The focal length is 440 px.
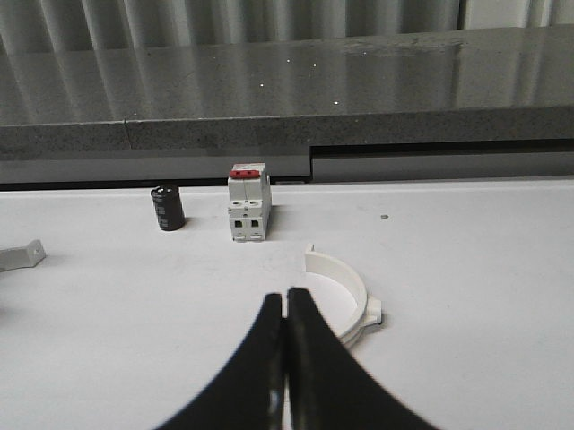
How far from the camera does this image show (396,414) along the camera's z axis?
63mm

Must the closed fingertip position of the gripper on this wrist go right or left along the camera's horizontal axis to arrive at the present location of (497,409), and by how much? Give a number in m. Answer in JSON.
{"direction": "right", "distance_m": 0.131}

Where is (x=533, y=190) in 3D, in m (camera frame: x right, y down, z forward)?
(0.292, -0.017, 0.523)

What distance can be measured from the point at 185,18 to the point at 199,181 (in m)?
0.593

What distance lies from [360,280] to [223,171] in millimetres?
281

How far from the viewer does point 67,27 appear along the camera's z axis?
3.550ft

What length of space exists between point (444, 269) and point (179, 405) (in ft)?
0.836

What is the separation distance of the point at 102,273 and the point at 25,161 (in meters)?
0.284

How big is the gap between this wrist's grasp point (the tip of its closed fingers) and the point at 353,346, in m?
0.236

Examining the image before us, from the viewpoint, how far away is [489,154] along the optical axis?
549 mm

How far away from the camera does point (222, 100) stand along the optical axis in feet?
2.015

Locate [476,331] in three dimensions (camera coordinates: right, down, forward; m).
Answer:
(0.147, 0.096, 0.339)

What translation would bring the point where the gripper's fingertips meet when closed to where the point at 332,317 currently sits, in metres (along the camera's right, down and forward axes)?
(0.037, 0.061, 0.247)

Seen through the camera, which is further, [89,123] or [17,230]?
[89,123]

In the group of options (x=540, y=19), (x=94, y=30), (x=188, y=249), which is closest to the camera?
(x=188, y=249)

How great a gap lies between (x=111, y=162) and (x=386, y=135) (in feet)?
1.188

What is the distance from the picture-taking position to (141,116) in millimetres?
570

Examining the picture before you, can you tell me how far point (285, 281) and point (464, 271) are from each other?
16.2 cm

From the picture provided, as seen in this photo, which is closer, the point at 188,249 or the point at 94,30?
the point at 188,249

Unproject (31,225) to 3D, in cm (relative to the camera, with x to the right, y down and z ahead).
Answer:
(-30.4, 2.5, 53.6)

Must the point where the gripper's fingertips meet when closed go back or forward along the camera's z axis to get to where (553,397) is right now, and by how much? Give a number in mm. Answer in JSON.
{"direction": "forward", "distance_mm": 168}

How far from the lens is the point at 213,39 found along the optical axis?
108.3 centimetres

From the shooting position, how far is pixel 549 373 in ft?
0.988

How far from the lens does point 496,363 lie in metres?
0.312

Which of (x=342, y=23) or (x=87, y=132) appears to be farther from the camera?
(x=342, y=23)

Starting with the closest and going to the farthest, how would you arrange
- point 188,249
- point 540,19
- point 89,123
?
point 188,249 → point 89,123 → point 540,19

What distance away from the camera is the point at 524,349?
0.320 meters
